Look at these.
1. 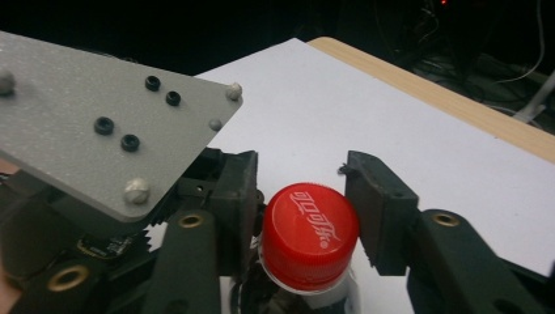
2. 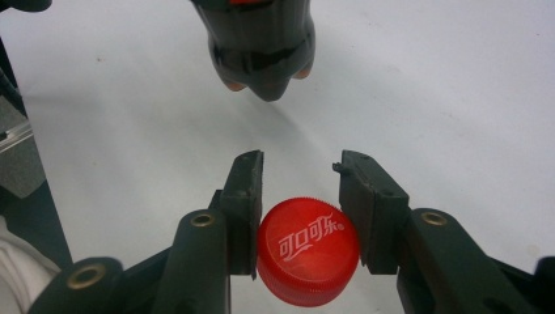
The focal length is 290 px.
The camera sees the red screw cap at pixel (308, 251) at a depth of 3.0 inches.
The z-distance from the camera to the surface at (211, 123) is 9.2 inches.
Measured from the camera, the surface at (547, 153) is 7.1 inches away.
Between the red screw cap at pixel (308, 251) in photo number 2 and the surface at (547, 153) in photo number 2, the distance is 7.7 inches.
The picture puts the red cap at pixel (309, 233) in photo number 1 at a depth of 3.2 inches.
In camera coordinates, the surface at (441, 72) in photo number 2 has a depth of 8.8 inches.
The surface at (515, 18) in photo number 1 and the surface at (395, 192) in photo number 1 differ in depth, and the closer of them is the surface at (395, 192) in photo number 1.
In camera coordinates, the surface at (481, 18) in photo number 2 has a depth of 9.7 inches.
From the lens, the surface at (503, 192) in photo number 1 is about 12.3 inches away.
